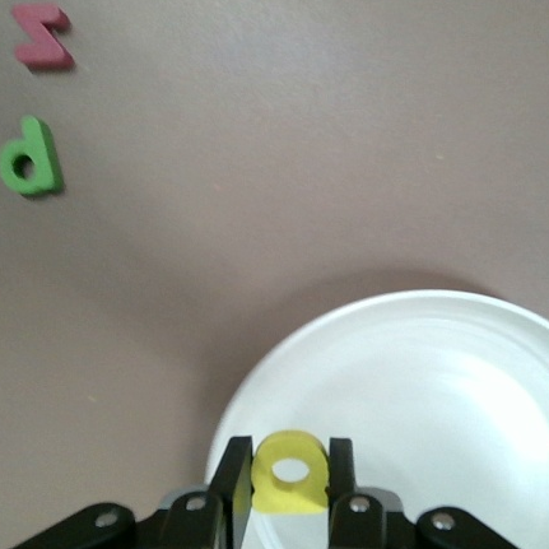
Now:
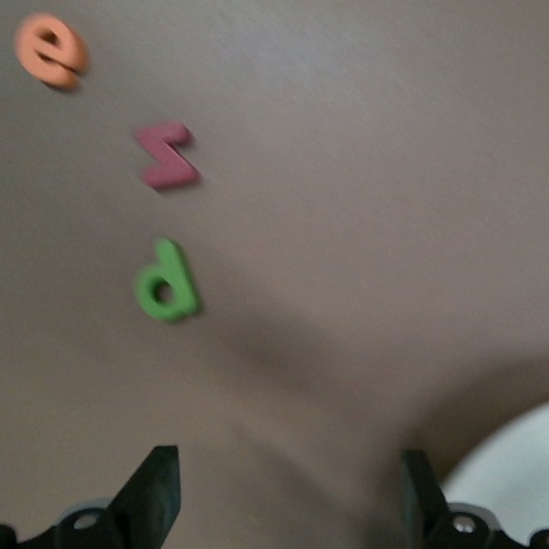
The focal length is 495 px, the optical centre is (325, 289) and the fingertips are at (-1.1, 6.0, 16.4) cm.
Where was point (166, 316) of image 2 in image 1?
[25, 190]
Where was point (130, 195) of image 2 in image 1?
[2, 69]
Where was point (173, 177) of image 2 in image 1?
[46, 59]
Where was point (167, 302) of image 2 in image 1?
[27, 176]
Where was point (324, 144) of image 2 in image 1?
[193, 50]
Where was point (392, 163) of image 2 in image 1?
[253, 78]
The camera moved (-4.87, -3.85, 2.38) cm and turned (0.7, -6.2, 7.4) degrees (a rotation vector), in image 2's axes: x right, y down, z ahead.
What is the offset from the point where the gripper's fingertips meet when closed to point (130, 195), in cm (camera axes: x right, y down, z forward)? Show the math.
In image 1: (2, 69)
Lens distortion: small
Corrected for the turn = (2, 69) rotated by (-0.7, 6.2, -7.4) degrees = (52, 127)
Parallax in x = 52 - 130 = -78 px
Pixels from centre = 52 - 325 = -273 px
Depth = (focal length × move right - pixels from centre × move ahead) / parallax = (495 × (-4.87) - (-273) × 2.38) / (-78) = (-2410.65 - (-649.74)) / (-78) = -1760.91 / (-78) = 22.6 cm
Right of the camera = (x - centre x) × depth / focal length = (130 - 325) × 22.6 / 495 = -8.9 cm
Down from the camera = (y - centre y) × depth / focal length = (195 - 289) × 22.6 / 495 = -4.3 cm
From the fingertips = (right, down, depth) - fingertips = (-8.9, -4.3, 22.6) - (-1.1, 6.0, 16.4) = (-7.8, -10.3, 6.2) cm
Would the fingertips close on that exact spot? no
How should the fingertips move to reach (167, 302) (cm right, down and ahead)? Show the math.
In image 1: (27, 176)
Lens distortion: small
Corrected for the turn = (27, 176) rotated by (-0.7, 6.2, -7.4) degrees = (86, 222)
Parallax in x = 86 - 167 = -81 px
Pixels from centre = 86 - 325 = -239 px
Depth = (focal length × move right - pixels from centre × move ahead) / parallax = (495 × (-4.87) - (-239) × 2.38) / (-81) = (-2410.65 - (-568.82)) / (-81) = -1841.83 / (-81) = 22.7 cm
Right of the camera = (x - centre x) × depth / focal length = (167 - 325) × 22.7 / 495 = -7.2 cm
Down from the camera = (y - centre y) × depth / focal length = (302 - 289) × 22.7 / 495 = 0.6 cm
From the fingertips = (right, down, depth) - fingertips = (-7.2, 0.6, 22.7) - (-1.1, 6.0, 16.4) = (-6.1, -5.4, 6.3) cm
Would the fingertips close on that exact spot? no
